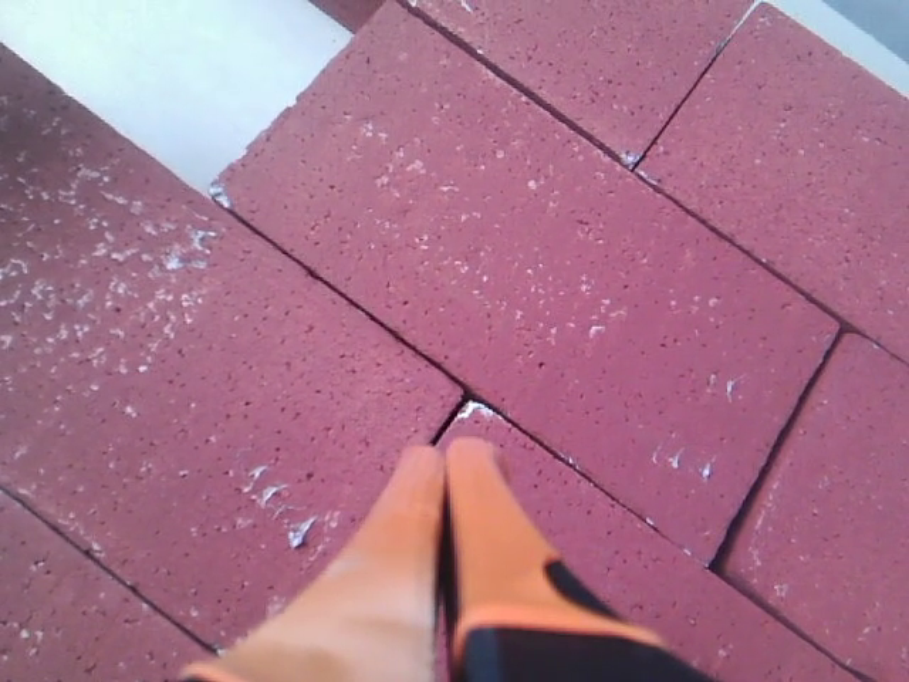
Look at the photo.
Along the camera's viewing axis, the flecked brick at (x=563, y=290) is 11.0 inches out.
From one end to the other, the flecked brick at (x=563, y=290) is roughly 9.1 inches.
